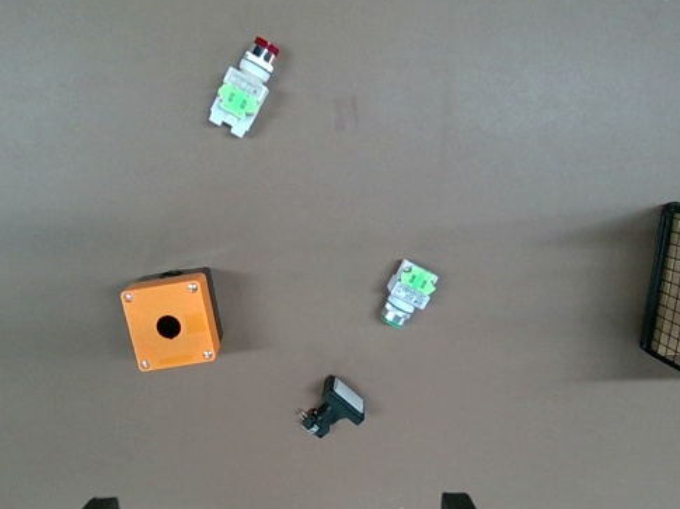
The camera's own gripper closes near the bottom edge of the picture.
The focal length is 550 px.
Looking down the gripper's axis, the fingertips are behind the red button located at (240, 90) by 32.9 cm.
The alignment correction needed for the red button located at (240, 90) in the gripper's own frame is 5.8 cm to the left and 21.9 cm up.
